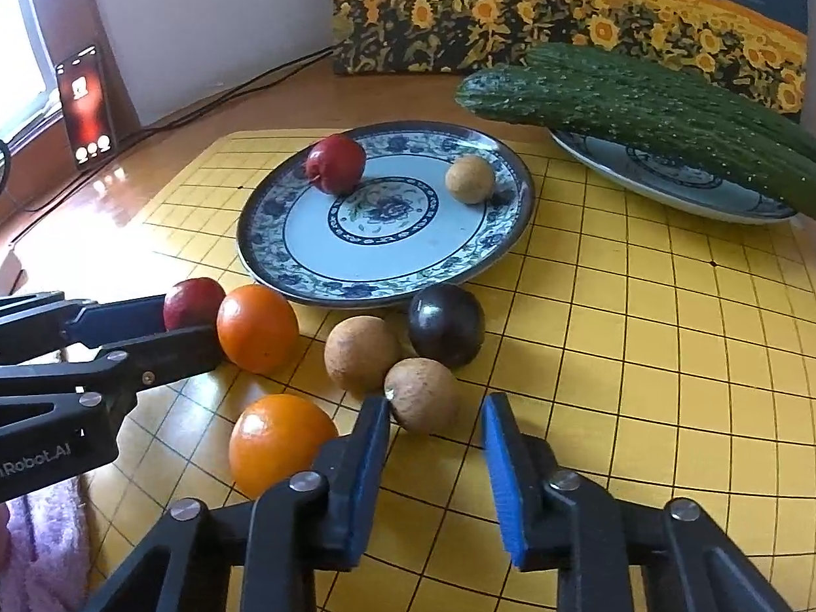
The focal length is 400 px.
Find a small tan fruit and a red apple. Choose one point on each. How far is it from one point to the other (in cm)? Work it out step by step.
Small tan fruit: pixel (420, 386), depth: about 11.4 cm
Red apple: pixel (336, 158), depth: about 19.2 cm
Gap across the image: about 10.7 cm
Depth gap = 19.2 - 11.4 = 7.8 cm
Straight-line distance = sqrt(gap across the image^2 + depth gap^2) = sqrt(10.7^2 + 7.8^2) = 13.2 cm
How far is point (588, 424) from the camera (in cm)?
12.4
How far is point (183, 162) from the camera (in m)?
0.294
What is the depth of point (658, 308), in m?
0.151
